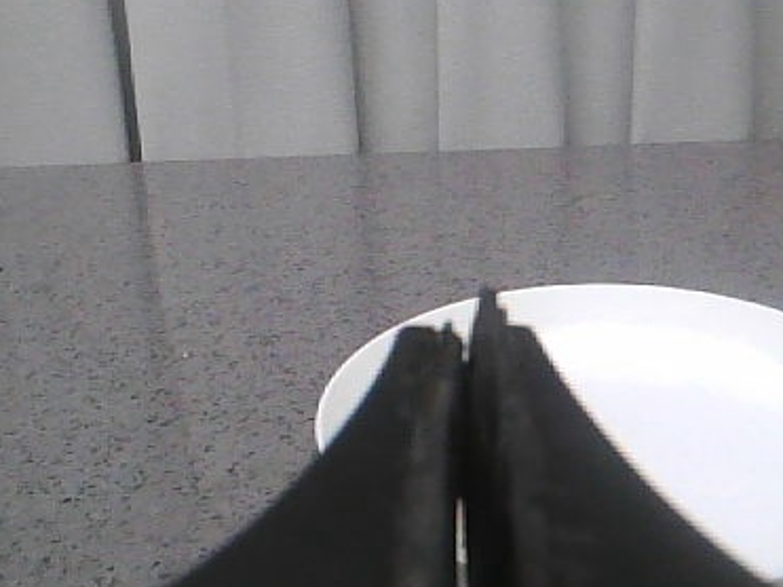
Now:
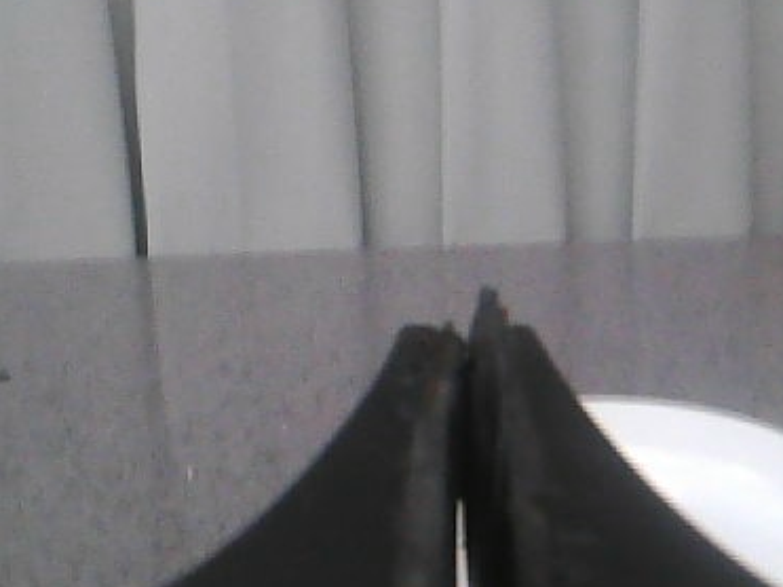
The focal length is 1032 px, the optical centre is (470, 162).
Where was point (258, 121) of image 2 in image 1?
[250, 23]
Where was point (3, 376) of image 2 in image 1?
out of view
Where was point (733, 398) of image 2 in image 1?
[732, 284]
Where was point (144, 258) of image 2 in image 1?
[137, 164]
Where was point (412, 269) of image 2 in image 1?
[408, 172]
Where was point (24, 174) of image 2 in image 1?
[13, 77]
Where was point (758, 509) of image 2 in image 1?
[757, 382]
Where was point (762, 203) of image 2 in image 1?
[763, 107]
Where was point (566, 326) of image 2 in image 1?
[564, 222]
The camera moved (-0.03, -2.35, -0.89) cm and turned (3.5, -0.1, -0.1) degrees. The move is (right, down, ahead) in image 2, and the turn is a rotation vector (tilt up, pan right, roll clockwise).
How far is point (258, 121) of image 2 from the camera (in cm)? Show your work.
In image 1: (250, 23)
Lens distortion: small
Without the rotation = (250, 23) rotated by (-3.5, 0.1, 0.1) degrees = (253, 86)
Shift in y = 86 − 121 = -35 px
Pixels from centre = 86 − 162 = -76 px
Depth = (focal length × move down − pixels from centre × move ahead) ÷ shift = (1032 × (-2.35) − (-76) × (-0.89)) ÷ (-35) = (-2425.2 − 67.64) ÷ (-35) = -2492.84 ÷ (-35) = 71.2 cm
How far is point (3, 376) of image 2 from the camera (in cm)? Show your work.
In image 1: out of view, so can't triangulate
Estimated depth ≈ 52.3 cm
